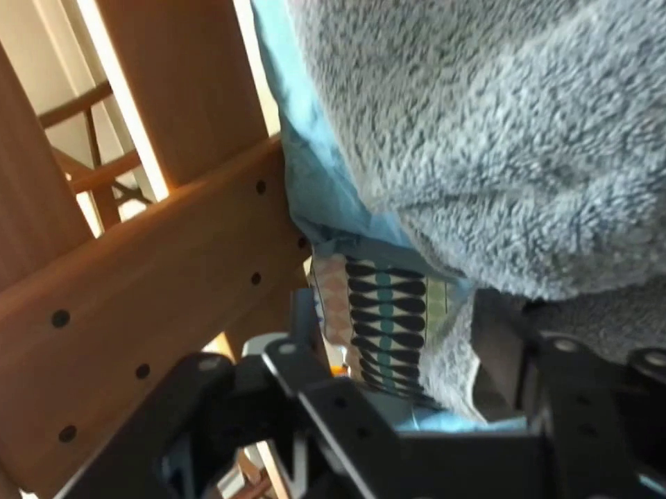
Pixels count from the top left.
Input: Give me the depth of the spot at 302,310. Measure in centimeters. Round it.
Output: ~15 cm
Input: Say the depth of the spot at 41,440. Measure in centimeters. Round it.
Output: ~35 cm
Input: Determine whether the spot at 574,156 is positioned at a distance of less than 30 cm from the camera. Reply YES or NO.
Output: YES
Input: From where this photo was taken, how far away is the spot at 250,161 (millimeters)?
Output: ~472 mm
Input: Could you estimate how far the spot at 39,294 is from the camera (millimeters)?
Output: ~334 mm
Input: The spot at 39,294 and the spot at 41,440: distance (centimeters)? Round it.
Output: ~11 cm
